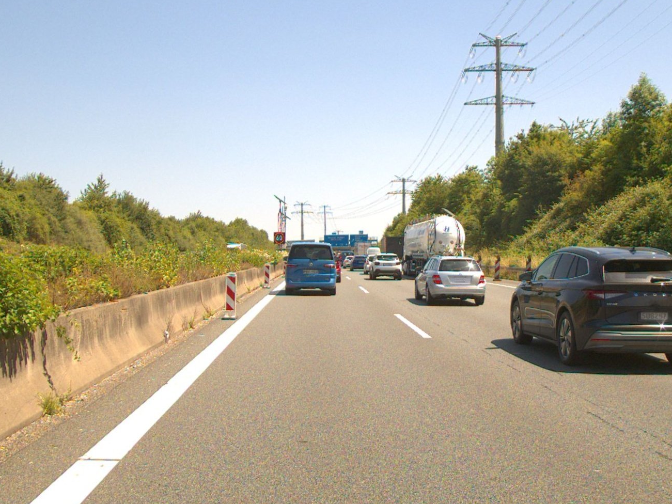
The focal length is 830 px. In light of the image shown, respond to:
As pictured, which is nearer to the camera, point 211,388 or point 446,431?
point 446,431

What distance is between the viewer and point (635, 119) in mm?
58602

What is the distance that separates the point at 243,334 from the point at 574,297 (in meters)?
6.64

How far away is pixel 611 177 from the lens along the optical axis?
60.5 meters

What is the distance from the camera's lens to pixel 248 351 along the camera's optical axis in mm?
12937

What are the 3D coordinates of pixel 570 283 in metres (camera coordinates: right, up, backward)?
(3.26, -0.42, -11.53)

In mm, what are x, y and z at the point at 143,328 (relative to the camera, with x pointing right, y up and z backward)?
(-2963, -1121, -12938)

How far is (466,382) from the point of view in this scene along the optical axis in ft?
32.5

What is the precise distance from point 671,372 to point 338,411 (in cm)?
511

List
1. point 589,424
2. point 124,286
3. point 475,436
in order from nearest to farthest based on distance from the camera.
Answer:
point 475,436 → point 589,424 → point 124,286

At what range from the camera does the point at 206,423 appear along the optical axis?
24.6 ft

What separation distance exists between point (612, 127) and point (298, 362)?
59101 millimetres

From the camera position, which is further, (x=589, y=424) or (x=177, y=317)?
(x=177, y=317)

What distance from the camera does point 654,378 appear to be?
10.2m

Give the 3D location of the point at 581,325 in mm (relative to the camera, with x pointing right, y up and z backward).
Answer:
(3300, -939, -11153)

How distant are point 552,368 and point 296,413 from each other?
4.48 meters

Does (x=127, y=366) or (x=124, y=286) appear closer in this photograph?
(x=127, y=366)

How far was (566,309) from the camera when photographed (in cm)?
1163

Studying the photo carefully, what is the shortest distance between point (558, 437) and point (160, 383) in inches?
184

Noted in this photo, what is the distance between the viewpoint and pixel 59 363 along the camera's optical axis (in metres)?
8.65

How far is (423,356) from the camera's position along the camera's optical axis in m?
12.3

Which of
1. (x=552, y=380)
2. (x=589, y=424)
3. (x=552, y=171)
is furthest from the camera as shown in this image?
(x=552, y=171)

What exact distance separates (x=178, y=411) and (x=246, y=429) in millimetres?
990
